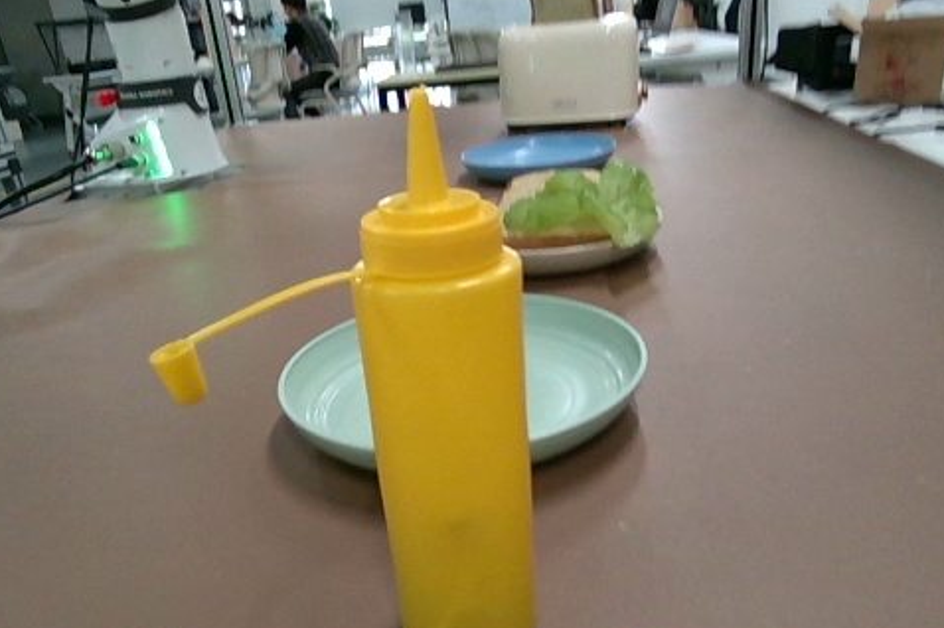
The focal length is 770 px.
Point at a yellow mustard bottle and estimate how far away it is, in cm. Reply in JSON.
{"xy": [439, 309], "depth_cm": 20.1}
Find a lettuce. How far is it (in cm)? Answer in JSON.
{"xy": [619, 206], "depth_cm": 62.4}
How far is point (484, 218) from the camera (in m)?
0.202
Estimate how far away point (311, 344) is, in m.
0.454
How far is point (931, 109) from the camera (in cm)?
115.6
